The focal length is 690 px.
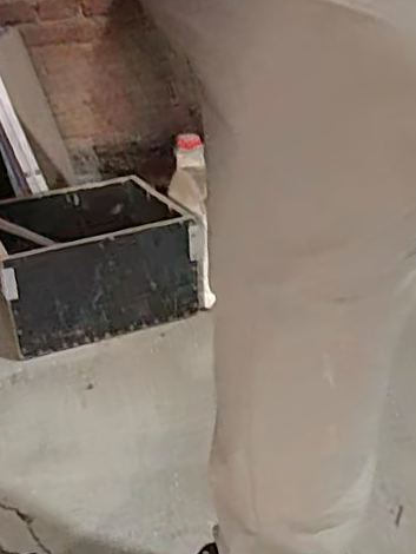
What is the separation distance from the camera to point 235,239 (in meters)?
0.519

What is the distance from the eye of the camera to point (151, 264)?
1.288 metres

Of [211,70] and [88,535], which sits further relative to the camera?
[88,535]

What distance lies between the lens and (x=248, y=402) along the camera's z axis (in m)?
0.533

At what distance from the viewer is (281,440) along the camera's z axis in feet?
1.738

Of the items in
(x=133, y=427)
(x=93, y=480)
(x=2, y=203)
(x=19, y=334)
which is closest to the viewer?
(x=93, y=480)

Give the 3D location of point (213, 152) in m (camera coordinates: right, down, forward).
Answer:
(0.003, -0.088, 0.513)

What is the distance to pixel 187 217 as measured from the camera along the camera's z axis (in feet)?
4.266

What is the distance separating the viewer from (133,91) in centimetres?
219.4

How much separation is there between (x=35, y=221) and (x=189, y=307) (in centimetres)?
37.7

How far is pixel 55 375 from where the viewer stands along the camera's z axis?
1194mm

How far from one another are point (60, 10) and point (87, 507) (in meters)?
1.639

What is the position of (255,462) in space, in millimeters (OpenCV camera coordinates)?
(37, 148, 543)

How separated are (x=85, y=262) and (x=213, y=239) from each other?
727mm

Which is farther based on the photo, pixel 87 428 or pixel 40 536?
pixel 87 428

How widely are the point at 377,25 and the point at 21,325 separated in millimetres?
906

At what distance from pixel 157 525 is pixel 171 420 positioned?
21.7 cm

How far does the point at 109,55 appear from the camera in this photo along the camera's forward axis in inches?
84.78

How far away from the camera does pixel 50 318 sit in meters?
1.216

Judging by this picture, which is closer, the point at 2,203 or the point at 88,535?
the point at 88,535

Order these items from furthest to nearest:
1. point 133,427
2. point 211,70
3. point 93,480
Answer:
point 133,427 > point 93,480 > point 211,70

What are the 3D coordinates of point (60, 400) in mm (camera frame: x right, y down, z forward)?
(-246, 205, 1121)

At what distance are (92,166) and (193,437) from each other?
1.403 metres
